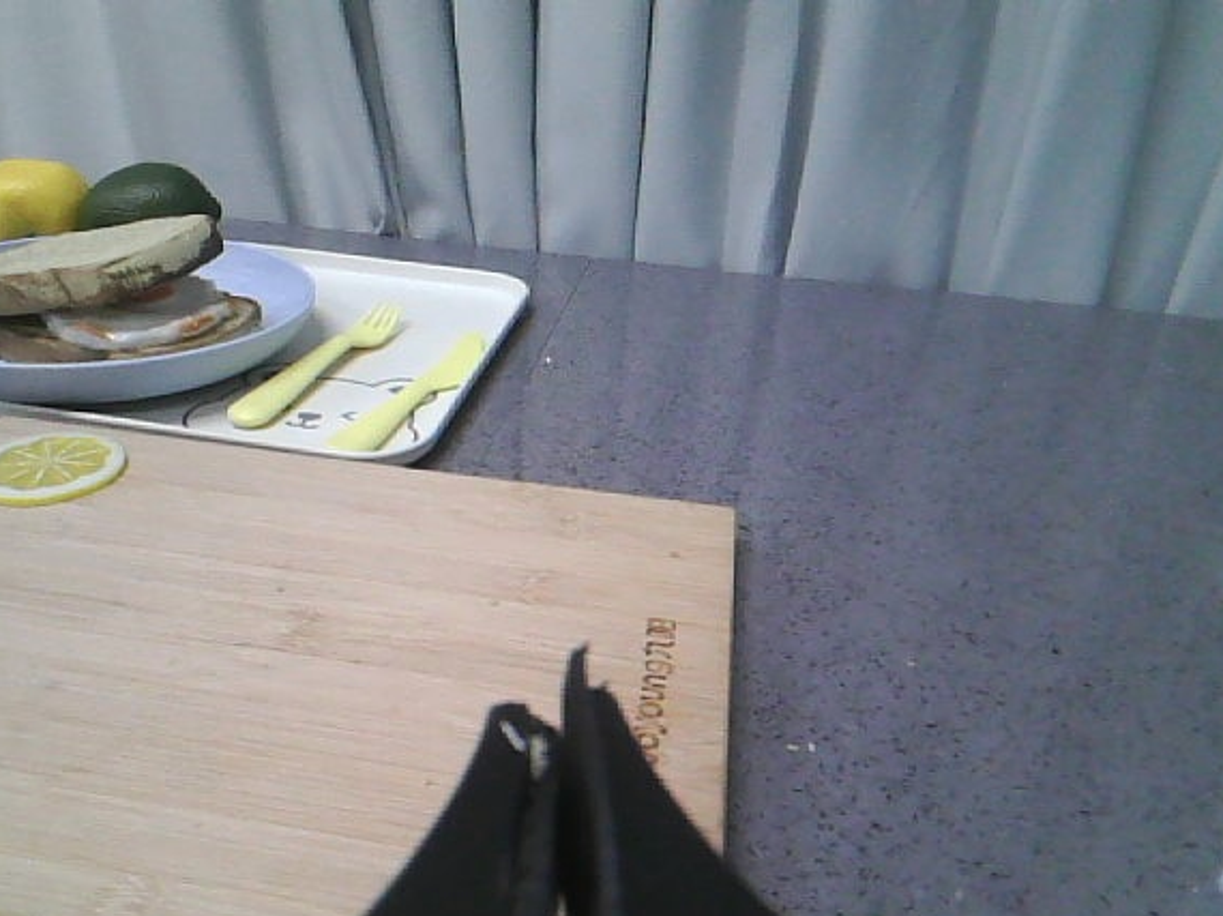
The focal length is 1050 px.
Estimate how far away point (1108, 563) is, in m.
0.445
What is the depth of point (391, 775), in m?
0.300
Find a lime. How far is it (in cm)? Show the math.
Position in the image: (153, 187)
Edges: (84, 198), (206, 188)
Size in pixels = sqrt((206 - 84)^2 + (198 - 188)^2) = 122 px
Physical size: about 7.5 cm
Distance from the camera = focal length * physical size / size in pixels = 1050 * 7.5 / 122 = 64.5 cm
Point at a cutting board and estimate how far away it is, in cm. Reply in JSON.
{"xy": [172, 706], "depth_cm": 32.2}
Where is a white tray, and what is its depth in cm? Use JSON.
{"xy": [445, 301], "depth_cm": 67.8}
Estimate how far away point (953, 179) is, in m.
0.714
